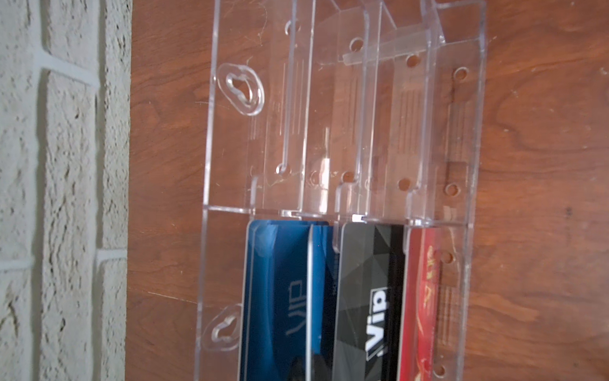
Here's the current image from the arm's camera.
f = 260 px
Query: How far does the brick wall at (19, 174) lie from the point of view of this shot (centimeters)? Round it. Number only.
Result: 23
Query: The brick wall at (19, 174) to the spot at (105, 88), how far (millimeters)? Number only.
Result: 115
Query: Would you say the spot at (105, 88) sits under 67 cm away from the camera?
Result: yes
